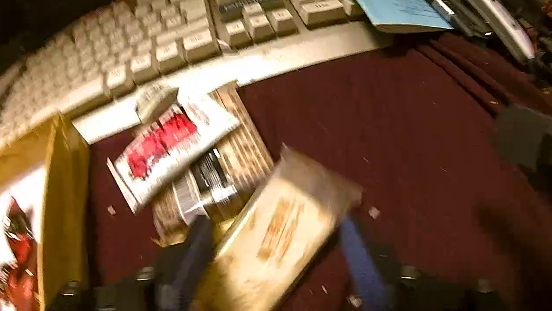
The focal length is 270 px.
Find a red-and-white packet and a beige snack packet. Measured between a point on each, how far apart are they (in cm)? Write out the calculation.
Red-and-white packet: at (167, 147), depth ≈ 13.1 cm
Beige snack packet: at (276, 244), depth ≈ 10.5 cm
Offset across the image ≈ 6.9 cm
Depth offset = 13.1 − 10.5 = 2.6 cm
Straight-line distance = √(offset across the image² + depth offset²) = √(6.9² + 2.6²) = 7.4 cm
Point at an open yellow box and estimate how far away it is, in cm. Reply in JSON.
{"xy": [62, 195], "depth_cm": 12.7}
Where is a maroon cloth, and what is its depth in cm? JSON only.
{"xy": [399, 134], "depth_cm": 15.0}
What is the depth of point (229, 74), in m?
0.195
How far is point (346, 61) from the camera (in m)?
0.190
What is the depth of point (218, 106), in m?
0.146
